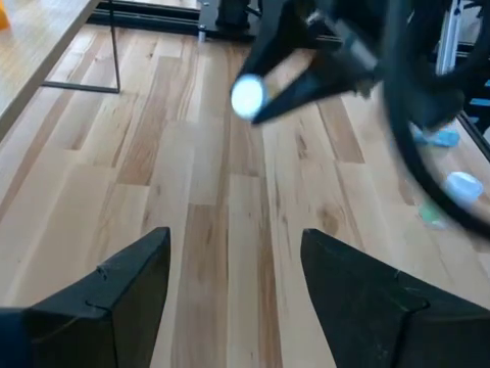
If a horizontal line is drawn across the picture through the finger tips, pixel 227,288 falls below it.
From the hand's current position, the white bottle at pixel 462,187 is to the right.
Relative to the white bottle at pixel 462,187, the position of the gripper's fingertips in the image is lower.
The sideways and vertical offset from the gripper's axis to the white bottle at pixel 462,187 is 23.8 cm right and 5.6 cm down.
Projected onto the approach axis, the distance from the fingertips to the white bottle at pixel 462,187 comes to 21.0 cm.
